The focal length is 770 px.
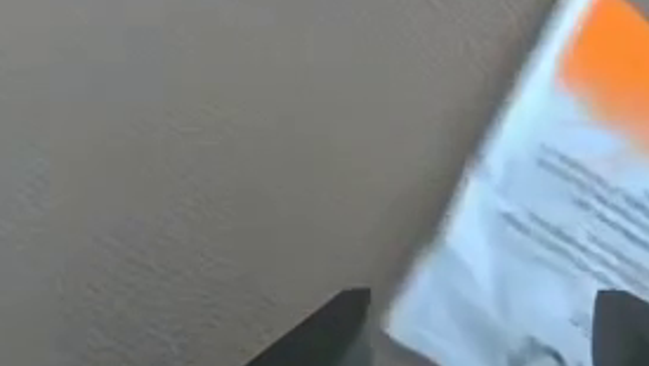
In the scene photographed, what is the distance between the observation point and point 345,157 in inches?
5.11

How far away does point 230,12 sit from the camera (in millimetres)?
127

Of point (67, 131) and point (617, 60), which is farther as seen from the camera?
point (617, 60)

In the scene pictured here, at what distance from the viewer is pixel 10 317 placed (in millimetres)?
117

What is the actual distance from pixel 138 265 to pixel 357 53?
5.0cm

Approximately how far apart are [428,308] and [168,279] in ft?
0.14

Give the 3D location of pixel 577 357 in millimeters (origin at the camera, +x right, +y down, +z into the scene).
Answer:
(46, 32, 135)

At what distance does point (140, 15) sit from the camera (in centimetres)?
12.3

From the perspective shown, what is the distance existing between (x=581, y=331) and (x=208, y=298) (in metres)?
0.07

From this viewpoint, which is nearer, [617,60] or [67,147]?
[67,147]

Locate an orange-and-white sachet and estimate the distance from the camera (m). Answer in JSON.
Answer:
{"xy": [621, 199], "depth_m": 0.139}

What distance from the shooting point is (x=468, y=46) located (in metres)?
0.14

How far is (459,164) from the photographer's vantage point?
135 millimetres

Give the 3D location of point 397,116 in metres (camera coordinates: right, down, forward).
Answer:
(0.013, -0.011, 0.132)

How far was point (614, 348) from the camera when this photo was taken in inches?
3.71

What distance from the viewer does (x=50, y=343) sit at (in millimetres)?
118

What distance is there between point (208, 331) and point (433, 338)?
38 millimetres
